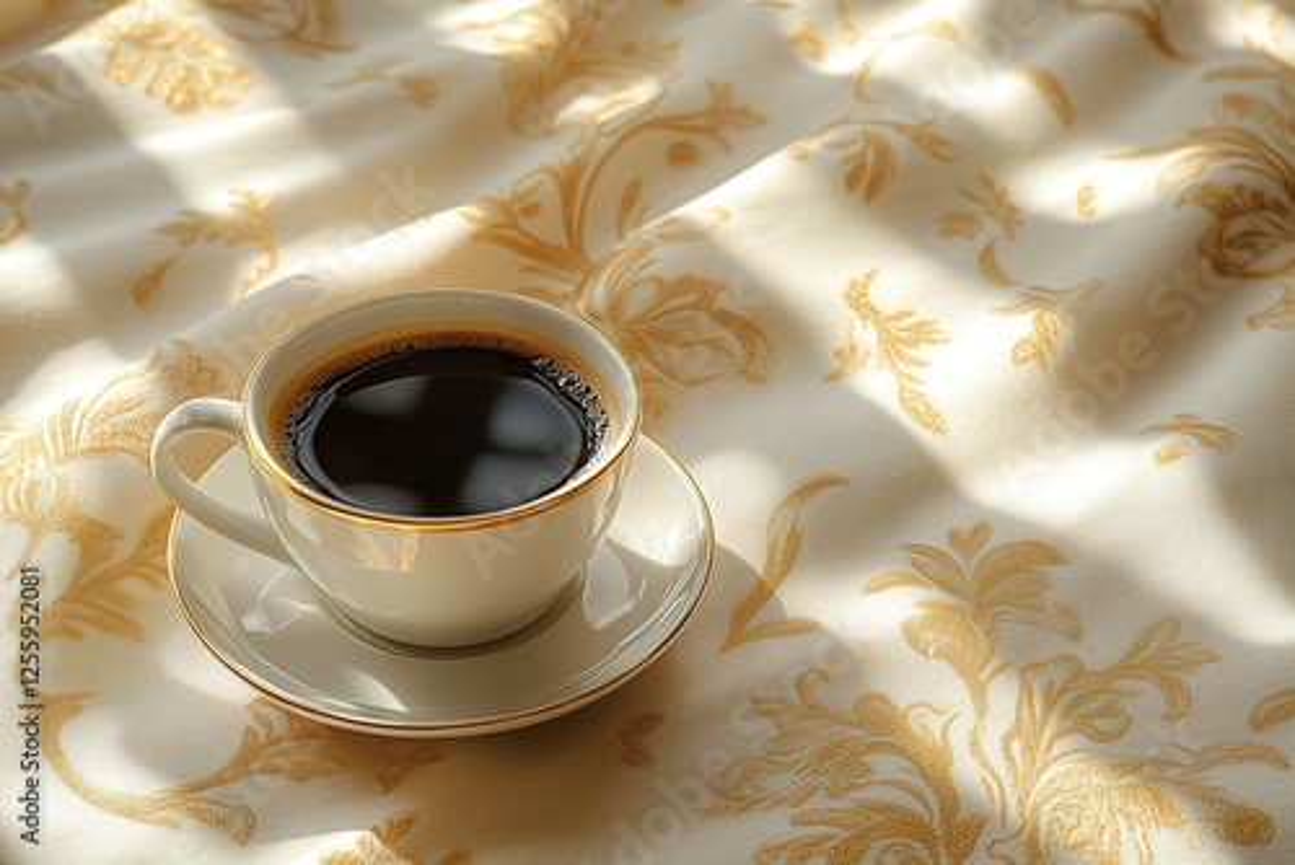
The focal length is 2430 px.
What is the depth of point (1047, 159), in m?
0.836
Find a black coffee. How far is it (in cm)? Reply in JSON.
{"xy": [444, 428], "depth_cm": 63.1}
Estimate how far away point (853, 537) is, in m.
0.679
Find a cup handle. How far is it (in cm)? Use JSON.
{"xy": [195, 493], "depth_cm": 62.2}
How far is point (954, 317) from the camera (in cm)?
76.4
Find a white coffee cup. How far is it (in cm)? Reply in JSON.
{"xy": [418, 547], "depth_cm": 58.4}
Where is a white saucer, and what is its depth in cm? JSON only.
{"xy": [470, 677], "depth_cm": 61.1}
